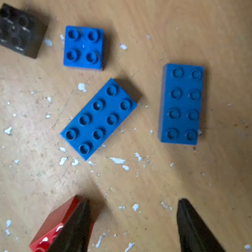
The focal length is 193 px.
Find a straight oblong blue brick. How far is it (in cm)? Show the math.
Location: (181, 104)
Edges: (161, 103), (201, 105)
Span in the image = sqrt((201 - 161)^2 + (105 - 103)^2) = 40 px
Physical span ≈ 3.4 cm
Distance from the camera = focal length * physical span / span in the image = 193 * 3.4 / 40 = 16.4 cm
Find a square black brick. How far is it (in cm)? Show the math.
Location: (17, 29)
Edges: (11, 49), (26, 12)
Span in the image = sqrt((26 - 11)^2 + (49 - 12)^2) = 40 px
Physical span ≈ 3.0 cm
Distance from the camera = focal length * physical span / span in the image = 193 * 3.0 / 40 = 14.5 cm
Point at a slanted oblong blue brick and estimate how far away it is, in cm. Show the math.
Location: (99, 118)
Edges: (73, 147), (124, 91)
Span in the image = sqrt((124 - 73)^2 + (147 - 91)^2) = 76 px
Physical span ≈ 6.3 cm
Distance from the camera = focal length * physical span / span in the image = 193 * 6.3 / 76 = 16.0 cm
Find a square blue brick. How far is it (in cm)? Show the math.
Location: (83, 47)
Edges: (64, 46), (103, 49)
Span in the image = sqrt((103 - 64)^2 + (49 - 46)^2) = 39 px
Physical span ≈ 3.3 cm
Distance from the camera = focal length * physical span / span in the image = 193 * 3.3 / 39 = 16.3 cm
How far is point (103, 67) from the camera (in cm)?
18.0
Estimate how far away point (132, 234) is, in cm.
18.6
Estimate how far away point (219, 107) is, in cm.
18.2
